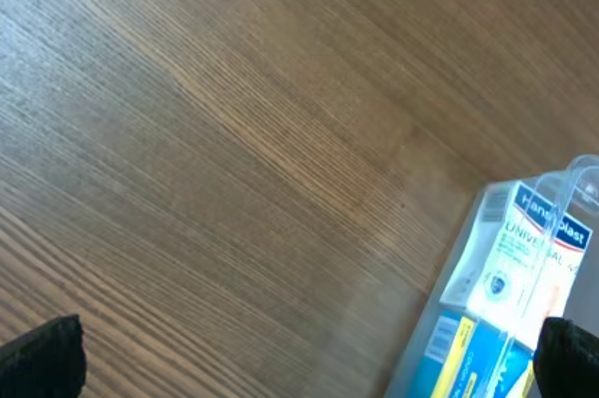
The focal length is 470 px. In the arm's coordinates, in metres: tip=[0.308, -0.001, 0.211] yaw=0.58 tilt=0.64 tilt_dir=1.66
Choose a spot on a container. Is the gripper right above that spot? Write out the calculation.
Container: pixel (576, 251)
Spot straight below the gripper: (195, 258)
Gap right in the image ≈ 0.278 m
Gap up in the image ≈ 0.006 m
Image right, in the arm's axes = (cos(yaw), sin(yaw)) = (cos(0.58), sin(0.58)) = (0.836, 0.548)
Image up, in the arm's axes = (-sin(yaw), cos(yaw)) = (-0.548, 0.836)
Move = gap right × image right + gap up × image up = 0.278 × (0.836, 0.548) + 0.006 × (-0.548, 0.836) = (0.229, 0.157) m
Target = tip + move = (0.308, -0.001) + (0.229, 0.157) = (0.537, 0.156) m
Distance to move = √(0.229² + 0.157²) = 0.278 m
Lined up (within 0.02 m)? 0.278 ≥ 0.02, so no
